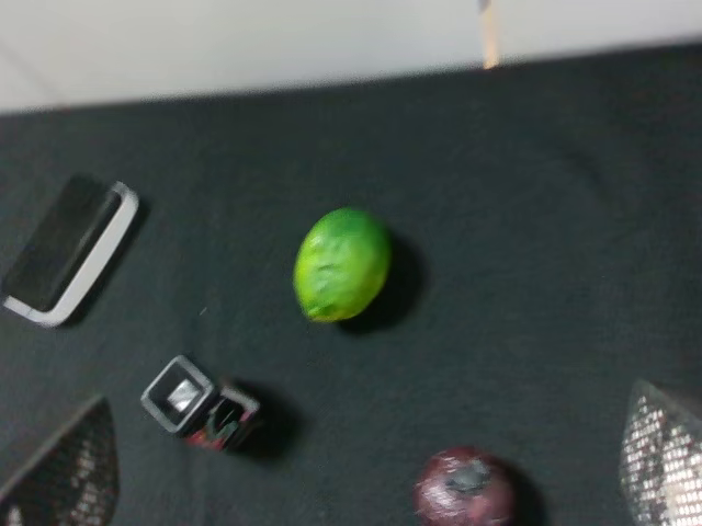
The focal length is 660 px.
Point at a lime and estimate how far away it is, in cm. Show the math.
Location: (342, 263)
Opposite edges: (328, 321), (356, 210)
Span in the image = sqrt((356 - 328)^2 + (321 - 210)^2) = 114 px
Physical span: about 8.3 cm
Distance from the camera = focal length * physical span / span in the image = 660 * 8.3 / 114 = 48.1 cm
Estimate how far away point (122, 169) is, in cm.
60.3
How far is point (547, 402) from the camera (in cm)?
44.0
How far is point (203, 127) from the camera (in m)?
0.600
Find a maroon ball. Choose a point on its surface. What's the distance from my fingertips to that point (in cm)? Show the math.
Where the fingertips would meet: pixel (374, 436), depth: about 12.0 cm
Maroon ball: pixel (464, 488), depth: about 38.5 cm
Ahead = object depth - fingertip depth = 38.5 - 12.0 = 26.5 cm
Right of the fingertips: about 6.2 cm
Down from the fingertips: about 9.7 cm
Straight-line distance = sqrt(ahead^2 + right^2 + down^2) = sqrt(26.5^2 + 6.2^2 + 9.7^2) = 28.9 cm
